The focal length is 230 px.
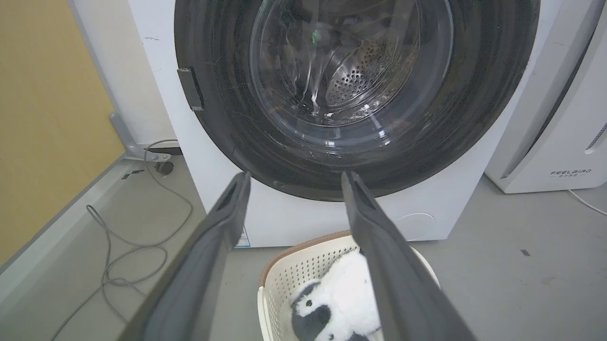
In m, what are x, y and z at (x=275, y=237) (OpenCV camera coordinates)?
(-0.065, 0.185, 0.594)

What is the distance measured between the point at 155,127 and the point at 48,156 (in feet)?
1.252

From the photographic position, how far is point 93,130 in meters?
0.824

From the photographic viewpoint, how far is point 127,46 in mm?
799

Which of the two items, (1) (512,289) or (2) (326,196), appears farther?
(1) (512,289)

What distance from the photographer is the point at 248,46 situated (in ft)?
1.135

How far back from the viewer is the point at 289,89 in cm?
40.8

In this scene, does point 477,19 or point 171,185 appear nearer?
point 477,19

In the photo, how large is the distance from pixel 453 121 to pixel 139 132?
3.824 feet

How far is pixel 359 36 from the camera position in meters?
0.361

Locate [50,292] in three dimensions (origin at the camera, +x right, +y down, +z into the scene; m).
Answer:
(-0.674, 0.343, 0.576)

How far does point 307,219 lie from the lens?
55.3cm

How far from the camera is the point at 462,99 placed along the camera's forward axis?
13.87 inches

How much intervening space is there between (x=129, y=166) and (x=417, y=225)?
1159 mm

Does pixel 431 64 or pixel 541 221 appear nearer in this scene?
pixel 431 64

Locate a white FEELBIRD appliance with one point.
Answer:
(559, 119)

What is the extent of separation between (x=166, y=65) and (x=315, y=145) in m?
0.279

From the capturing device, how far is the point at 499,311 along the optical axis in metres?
0.486
